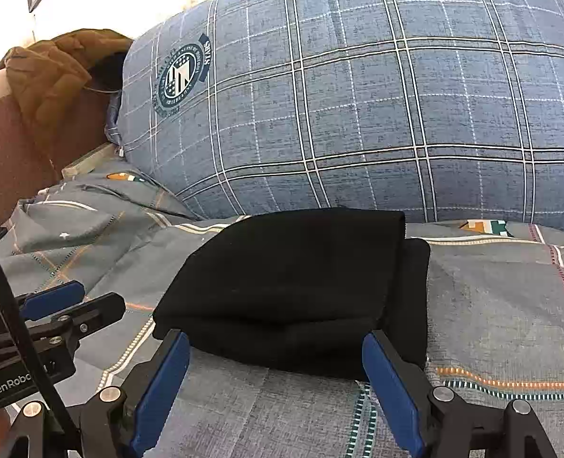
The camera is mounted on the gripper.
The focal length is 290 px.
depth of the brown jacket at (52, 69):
43.8 cm
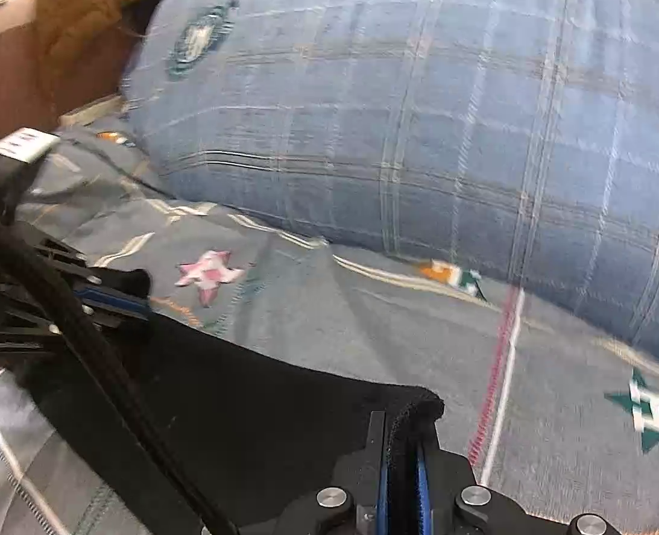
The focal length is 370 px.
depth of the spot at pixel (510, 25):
33.1 cm
